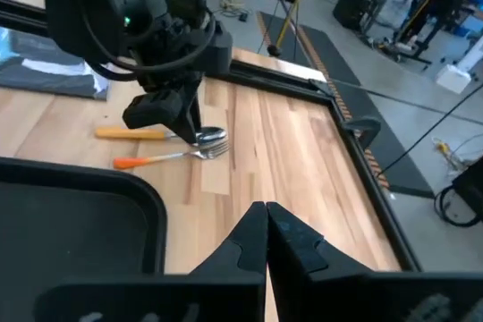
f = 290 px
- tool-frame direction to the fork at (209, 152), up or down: down
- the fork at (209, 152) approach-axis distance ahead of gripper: 33.4 centimeters
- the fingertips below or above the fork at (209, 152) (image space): below
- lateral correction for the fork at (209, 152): left 5.9 centimeters
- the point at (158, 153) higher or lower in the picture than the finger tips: higher
